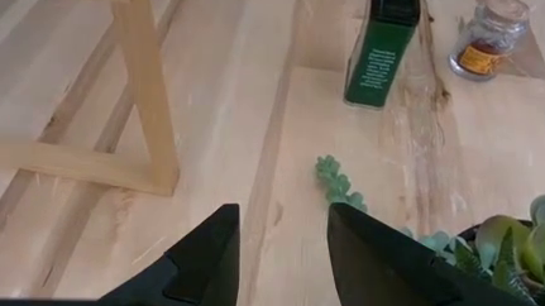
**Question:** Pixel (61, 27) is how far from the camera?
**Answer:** About 0.378 meters from the camera.

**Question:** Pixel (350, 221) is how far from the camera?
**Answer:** About 0.093 meters from the camera.

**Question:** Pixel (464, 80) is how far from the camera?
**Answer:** About 0.364 meters from the camera.

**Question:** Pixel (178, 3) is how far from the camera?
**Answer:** About 0.412 meters from the camera.

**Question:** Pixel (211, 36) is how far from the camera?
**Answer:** About 0.382 meters from the camera.

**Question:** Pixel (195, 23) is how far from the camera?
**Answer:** About 0.393 meters from the camera.

